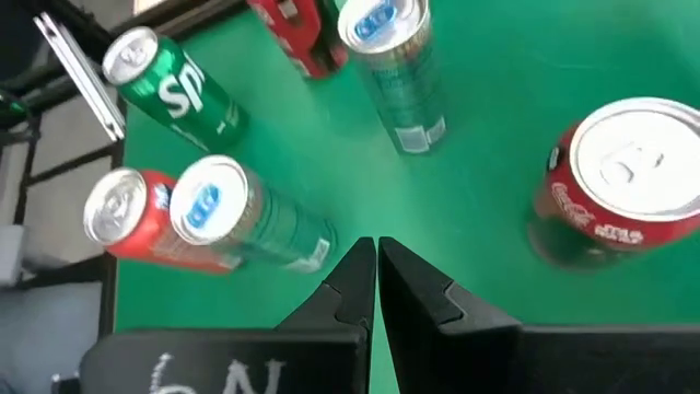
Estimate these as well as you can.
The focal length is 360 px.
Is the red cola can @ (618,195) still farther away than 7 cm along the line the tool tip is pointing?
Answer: no
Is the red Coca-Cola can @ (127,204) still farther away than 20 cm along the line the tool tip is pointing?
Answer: no
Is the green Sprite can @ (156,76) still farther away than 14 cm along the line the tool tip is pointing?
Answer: yes
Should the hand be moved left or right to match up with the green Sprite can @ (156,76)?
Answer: left
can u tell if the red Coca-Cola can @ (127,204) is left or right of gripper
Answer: left
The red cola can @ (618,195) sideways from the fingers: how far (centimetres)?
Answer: 9.9 to the right
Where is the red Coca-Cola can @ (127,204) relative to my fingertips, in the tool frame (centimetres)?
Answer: 15.9 to the left, then 3.4 down, then 12.3 forward
